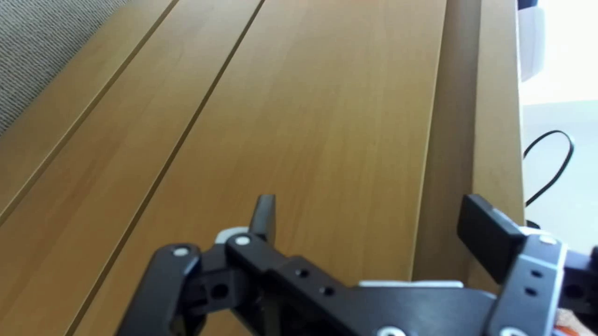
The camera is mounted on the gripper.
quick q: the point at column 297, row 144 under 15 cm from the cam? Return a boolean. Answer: false
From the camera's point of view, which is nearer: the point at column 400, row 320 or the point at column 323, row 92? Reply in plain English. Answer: Should be the point at column 400, row 320.
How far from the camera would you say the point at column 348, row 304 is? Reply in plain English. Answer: 7.7 cm, roughly.
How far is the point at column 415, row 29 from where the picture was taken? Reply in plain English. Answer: Approximately 25.3 cm.
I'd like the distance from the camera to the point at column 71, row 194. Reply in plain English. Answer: Depth: 34.0 cm.
